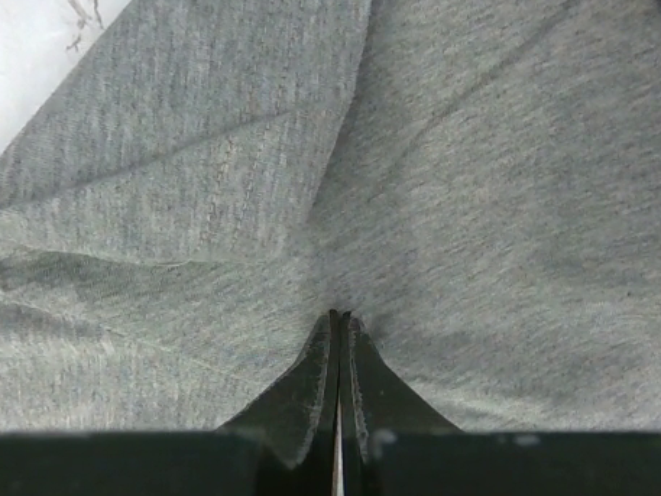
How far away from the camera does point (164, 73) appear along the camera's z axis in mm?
123

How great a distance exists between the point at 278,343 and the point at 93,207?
0.057m

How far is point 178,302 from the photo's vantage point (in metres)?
0.145

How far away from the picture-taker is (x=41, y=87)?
12.9 cm

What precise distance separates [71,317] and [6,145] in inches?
1.74

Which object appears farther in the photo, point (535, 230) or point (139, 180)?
point (535, 230)

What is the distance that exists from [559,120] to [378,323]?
0.226ft

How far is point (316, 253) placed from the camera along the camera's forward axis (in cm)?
14.5

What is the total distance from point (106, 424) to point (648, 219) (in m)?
0.153

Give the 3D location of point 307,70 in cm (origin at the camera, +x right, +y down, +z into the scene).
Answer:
(-0.5, -3.9, 12.5)

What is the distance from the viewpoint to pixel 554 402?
6.30 inches

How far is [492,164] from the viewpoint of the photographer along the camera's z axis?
139 mm

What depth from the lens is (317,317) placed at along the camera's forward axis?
150mm

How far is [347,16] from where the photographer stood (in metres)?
0.123

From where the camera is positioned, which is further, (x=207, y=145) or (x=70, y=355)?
(x=70, y=355)

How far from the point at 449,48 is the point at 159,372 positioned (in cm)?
11.0

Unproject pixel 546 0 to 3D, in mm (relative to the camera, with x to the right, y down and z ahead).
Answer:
(50, -57, 128)

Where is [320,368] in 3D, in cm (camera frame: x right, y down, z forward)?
(-0.2, 2.2, 10.6)

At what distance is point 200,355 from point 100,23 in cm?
8.3

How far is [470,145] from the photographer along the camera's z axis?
0.450ft

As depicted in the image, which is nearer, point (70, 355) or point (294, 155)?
point (294, 155)
